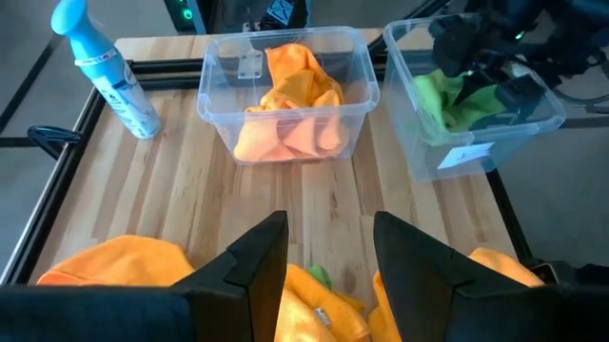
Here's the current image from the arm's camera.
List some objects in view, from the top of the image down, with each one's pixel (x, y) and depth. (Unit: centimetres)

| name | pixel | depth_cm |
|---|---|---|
| blue spray bottle | [96, 56] | 43.8 |
| clear plastic bin | [235, 76] | 56.7 |
| orange cloth | [299, 80] | 50.3 |
| clear plastic bin | [432, 152] | 42.1 |
| orange cloth | [122, 260] | 42.8 |
| green cloth | [319, 273] | 41.7 |
| orange cloth | [304, 294] | 38.1 |
| orange cloth | [381, 321] | 40.0 |

